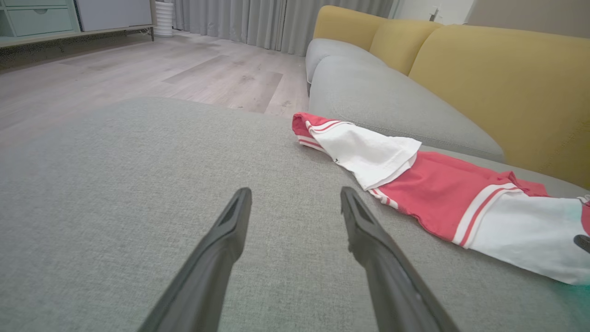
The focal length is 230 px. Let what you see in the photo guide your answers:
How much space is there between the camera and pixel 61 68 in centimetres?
134.1

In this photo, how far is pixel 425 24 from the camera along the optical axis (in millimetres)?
1431

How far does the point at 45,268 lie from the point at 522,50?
118.9cm

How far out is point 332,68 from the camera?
1072 mm

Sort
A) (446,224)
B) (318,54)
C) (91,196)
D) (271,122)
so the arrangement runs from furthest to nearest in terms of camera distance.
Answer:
(318,54)
(271,122)
(446,224)
(91,196)

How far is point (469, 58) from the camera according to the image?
0.94 metres

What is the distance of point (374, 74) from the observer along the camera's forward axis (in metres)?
0.98

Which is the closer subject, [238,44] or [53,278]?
[53,278]

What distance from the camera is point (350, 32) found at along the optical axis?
2.43m

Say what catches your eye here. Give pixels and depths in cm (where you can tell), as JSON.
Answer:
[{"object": "cabinet", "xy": [41, 19]}, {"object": "garment", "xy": [415, 185], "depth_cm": 25.5}]

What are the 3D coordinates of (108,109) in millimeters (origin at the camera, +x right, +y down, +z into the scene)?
(-294, -105, 344)

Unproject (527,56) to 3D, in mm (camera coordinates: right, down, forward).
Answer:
(745, -382, 675)

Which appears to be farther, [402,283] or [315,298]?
[315,298]

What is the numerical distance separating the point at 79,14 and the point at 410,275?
7.919 feet

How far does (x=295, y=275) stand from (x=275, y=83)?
195.3 cm

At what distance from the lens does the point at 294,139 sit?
13.32 inches

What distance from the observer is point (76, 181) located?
0.21 meters

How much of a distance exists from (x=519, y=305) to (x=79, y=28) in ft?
8.17
